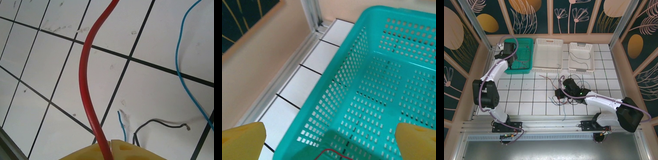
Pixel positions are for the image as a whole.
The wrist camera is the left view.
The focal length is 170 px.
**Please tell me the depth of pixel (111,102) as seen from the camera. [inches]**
8.0in

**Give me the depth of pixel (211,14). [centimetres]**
16.3cm

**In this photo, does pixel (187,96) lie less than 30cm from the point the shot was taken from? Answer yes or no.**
yes

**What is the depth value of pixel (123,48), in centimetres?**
20.8cm

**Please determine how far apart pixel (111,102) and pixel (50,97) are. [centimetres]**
10.8cm

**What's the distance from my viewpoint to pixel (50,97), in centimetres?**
26.2cm

